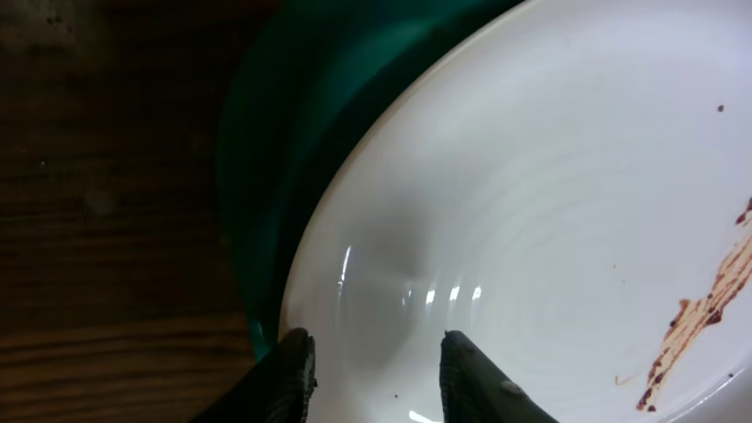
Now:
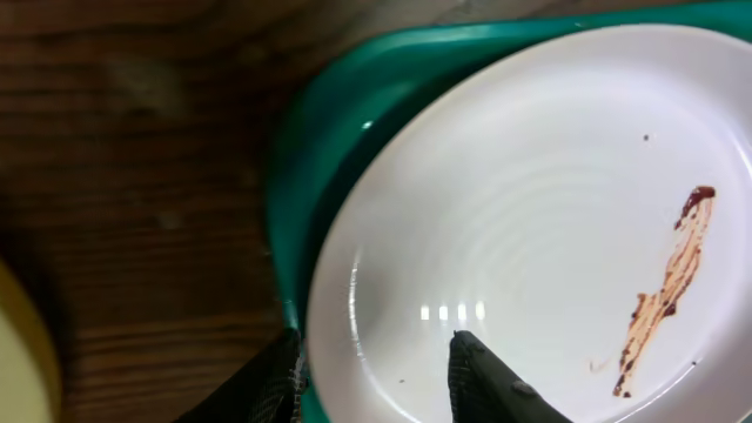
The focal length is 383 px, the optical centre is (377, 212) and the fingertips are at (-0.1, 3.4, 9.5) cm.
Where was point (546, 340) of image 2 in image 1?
[569, 351]
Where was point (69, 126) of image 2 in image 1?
out of view
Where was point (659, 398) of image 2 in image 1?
[689, 412]
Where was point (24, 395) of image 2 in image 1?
out of view
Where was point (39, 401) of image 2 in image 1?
out of view
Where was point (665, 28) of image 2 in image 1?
out of view
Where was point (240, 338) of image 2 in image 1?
[200, 347]
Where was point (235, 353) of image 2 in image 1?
[196, 363]
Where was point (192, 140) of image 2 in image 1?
[124, 94]
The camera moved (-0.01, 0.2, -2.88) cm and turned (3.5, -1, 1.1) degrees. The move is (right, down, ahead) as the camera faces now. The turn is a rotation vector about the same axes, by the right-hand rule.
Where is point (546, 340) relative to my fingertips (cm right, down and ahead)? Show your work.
Same point in image 1: (569, 351)
Lens distortion: small
Corrected for the turn = (569, 351) rotated by (-3.5, 1, -1.1) degrees = (585, 376)
Parallax in x = 585 - 546 = 39 px
Pixels from centre = 585 - 377 = 208 px
Depth = (focal length * move right - pixels from centre * move ahead) / parallax = (383 * (-0.01) - 208 * (-2.88)) / 39 = (-3.83 - (-599.04)) / 39 = 595.21 / 39 = 15.3 cm
Right of the camera = (x - centre x) * depth / focal length = (546 - 377) * 15.3 / 383 = 6.8 cm
Down from the camera = (y - centre y) * depth / focal length = (340 - 212) * 15.3 / 383 = 5.1 cm
Offset = (right, down, depth) - fingertips = (6.8, 5.1, 15.3) - (-0.1, 3.4, 9.5) = (6.9, 1.7, 5.8) cm
If I closed now, would that point be between the fingertips? no
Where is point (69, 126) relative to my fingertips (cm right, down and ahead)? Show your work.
Same point in image 1: out of view, so can't triangulate
Depth by eye ~ 11.5 cm
Right of the camera ~ -9.4 cm
Down from the camera ~ -2.6 cm
Offset = (right, down, depth) - fingertips = (-9.4, -2.6, 11.5) - (-0.1, 3.4, 9.5) = (-9.3, -6.0, 2.0) cm
If I closed now, would that point be between the fingertips? no
